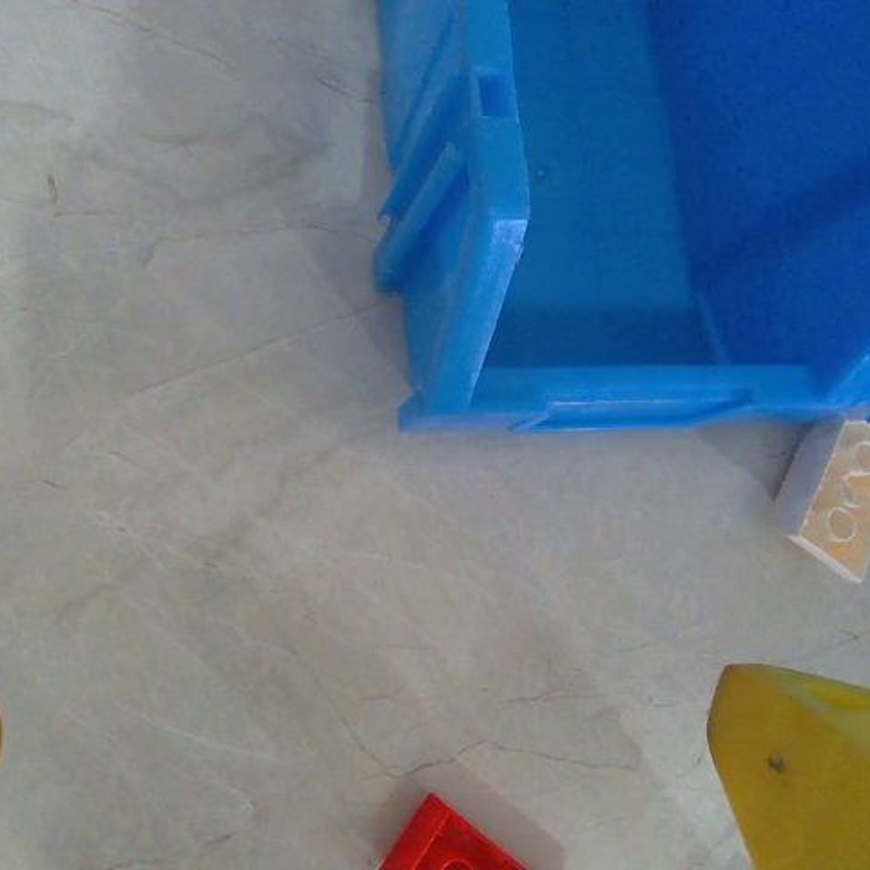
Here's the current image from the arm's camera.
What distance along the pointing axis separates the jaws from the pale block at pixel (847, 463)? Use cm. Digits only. 17.7
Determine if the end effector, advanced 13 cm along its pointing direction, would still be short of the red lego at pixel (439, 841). Nope
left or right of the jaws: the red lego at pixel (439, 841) right
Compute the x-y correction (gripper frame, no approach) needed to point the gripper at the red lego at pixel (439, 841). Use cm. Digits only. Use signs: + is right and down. [3.0, 14.6]
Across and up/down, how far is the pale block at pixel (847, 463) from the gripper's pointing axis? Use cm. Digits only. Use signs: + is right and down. [19.7, 5.9]
